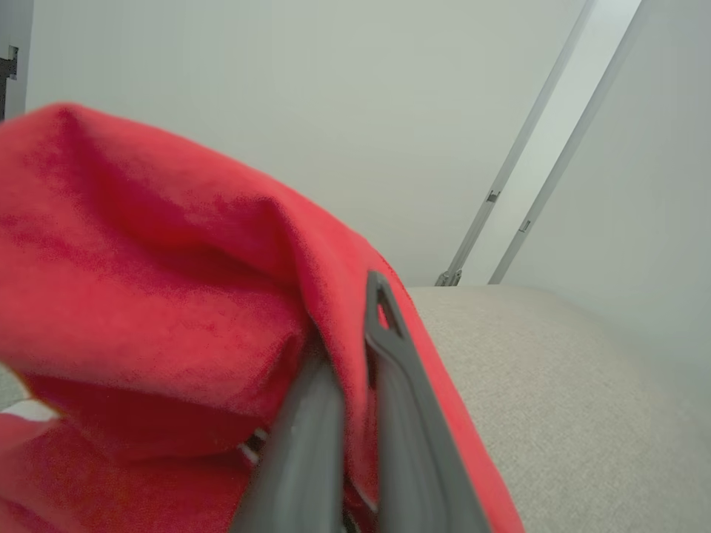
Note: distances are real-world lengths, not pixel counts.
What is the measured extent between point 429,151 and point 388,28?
0.28m

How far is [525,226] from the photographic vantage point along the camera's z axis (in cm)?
87.6

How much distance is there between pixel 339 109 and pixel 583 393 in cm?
56.1

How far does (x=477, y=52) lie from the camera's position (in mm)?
730

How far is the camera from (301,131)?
24.05 inches

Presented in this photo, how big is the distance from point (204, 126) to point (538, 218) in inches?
28.90

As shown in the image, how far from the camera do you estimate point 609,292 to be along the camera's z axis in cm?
74.0

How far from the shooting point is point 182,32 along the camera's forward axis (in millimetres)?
447

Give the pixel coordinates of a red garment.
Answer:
(152, 281)

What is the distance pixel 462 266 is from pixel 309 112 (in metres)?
0.62

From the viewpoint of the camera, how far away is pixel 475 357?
0.41 metres

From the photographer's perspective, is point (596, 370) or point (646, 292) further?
point (646, 292)

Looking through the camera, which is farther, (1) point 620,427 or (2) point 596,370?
(2) point 596,370

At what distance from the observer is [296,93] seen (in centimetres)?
57.2

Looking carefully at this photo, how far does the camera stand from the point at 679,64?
628 millimetres

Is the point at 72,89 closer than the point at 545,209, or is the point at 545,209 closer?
the point at 72,89

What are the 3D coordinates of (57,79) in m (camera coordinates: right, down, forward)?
(-0.338, -0.212, 0.401)

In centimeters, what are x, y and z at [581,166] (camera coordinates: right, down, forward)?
(49.3, -21.9, 76.8)
